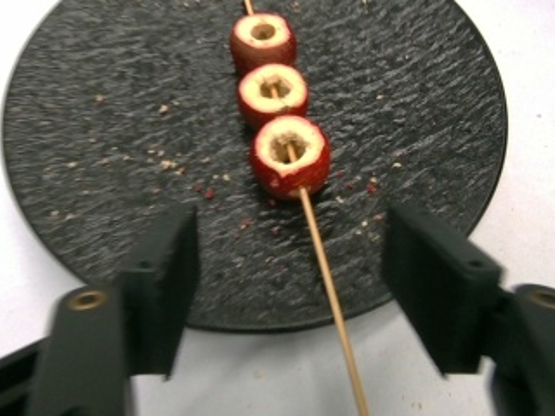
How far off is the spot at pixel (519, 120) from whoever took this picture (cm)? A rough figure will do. 19 cm
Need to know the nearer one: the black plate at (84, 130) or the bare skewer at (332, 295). the bare skewer
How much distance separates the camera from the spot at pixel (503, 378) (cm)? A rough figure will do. 7 cm
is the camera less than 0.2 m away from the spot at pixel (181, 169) yes
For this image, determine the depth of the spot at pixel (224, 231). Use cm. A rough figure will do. 14 cm
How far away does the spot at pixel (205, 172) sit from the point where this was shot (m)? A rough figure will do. 0.16 m
